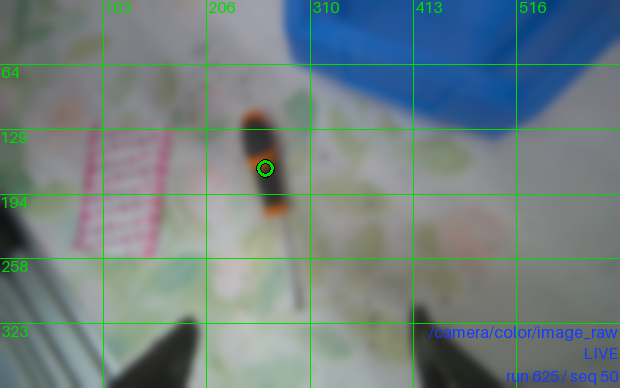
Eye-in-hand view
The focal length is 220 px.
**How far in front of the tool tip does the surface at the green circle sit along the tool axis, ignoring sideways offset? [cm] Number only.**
10.1

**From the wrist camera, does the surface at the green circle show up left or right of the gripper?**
left

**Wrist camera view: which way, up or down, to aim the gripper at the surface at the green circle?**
up

